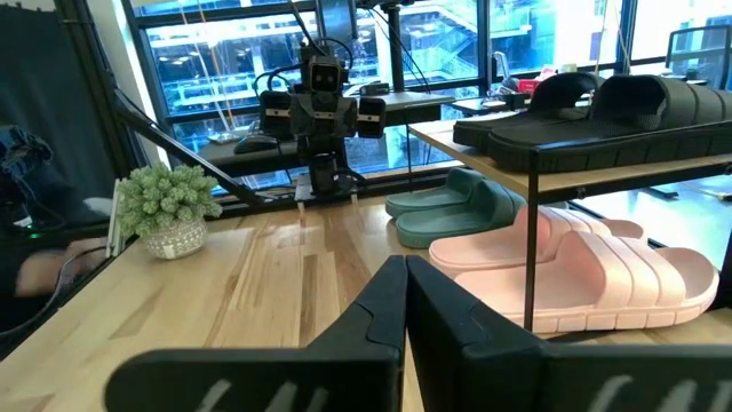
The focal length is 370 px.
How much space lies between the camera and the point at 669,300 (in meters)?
0.33

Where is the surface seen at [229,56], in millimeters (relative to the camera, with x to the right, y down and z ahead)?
(-1347, -1428, 3472)

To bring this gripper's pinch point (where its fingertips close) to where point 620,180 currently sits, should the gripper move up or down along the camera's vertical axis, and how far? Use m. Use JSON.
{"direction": "up", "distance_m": 0.040}

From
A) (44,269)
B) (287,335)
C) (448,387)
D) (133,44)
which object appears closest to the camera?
(448,387)

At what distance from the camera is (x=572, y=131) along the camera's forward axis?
334 millimetres

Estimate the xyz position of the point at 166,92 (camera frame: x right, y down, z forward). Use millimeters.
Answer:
(-2002, -1126, 3571)

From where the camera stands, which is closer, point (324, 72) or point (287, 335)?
point (287, 335)

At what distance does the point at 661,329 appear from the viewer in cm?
32.8

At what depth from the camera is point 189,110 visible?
142.54 inches

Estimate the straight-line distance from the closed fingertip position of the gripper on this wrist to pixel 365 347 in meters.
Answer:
0.05

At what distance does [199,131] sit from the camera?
3670 millimetres

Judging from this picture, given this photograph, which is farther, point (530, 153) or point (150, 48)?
point (150, 48)

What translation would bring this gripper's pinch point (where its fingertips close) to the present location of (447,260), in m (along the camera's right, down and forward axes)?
(0.080, 0.044, 0.331)

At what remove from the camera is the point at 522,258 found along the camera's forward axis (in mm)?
438

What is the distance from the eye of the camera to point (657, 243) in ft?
1.57

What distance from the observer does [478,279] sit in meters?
0.40

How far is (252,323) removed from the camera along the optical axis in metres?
0.39

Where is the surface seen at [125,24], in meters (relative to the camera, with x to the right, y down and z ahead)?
(-2.272, -1.686, 3.366)

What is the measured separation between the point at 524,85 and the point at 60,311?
9.952ft

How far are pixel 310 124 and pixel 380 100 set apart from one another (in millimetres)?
121

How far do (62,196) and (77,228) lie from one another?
0.400 ft

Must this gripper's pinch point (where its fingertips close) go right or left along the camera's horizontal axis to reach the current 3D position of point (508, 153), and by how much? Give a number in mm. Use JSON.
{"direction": "right", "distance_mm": 109}

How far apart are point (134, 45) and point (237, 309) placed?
4.02 metres

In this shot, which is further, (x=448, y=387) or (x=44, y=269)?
(x=44, y=269)

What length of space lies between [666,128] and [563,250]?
160 mm

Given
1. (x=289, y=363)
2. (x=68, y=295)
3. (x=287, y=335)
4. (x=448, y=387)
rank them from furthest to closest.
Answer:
(x=68, y=295)
(x=287, y=335)
(x=448, y=387)
(x=289, y=363)

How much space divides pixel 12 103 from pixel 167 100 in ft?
3.93
